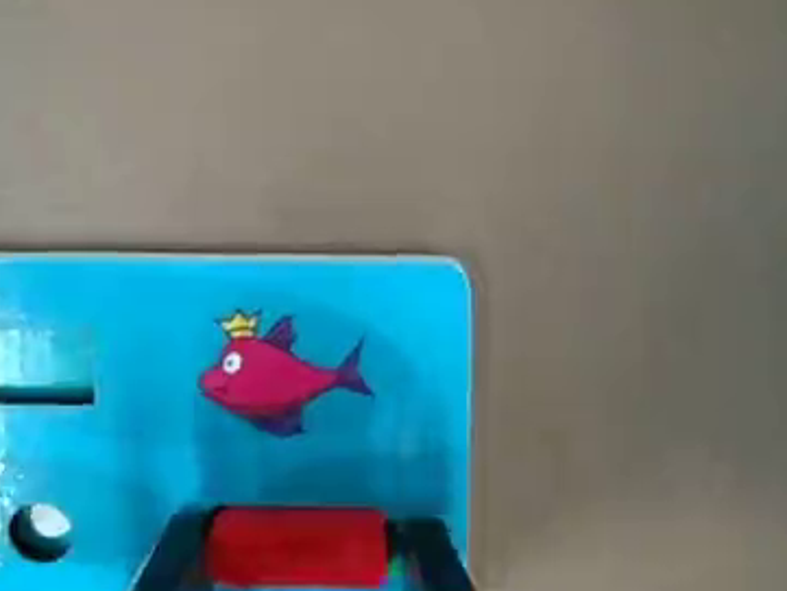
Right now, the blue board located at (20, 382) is 6.4 cm from the gripper tips.
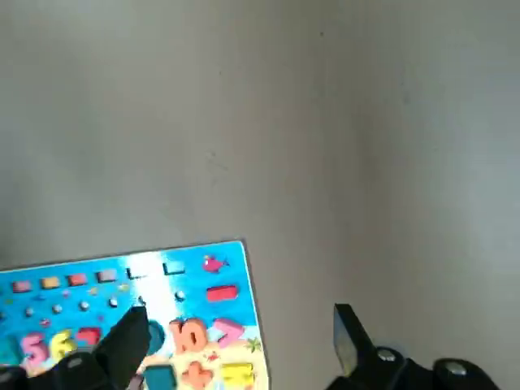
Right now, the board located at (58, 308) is 32.2 cm from the gripper tips.
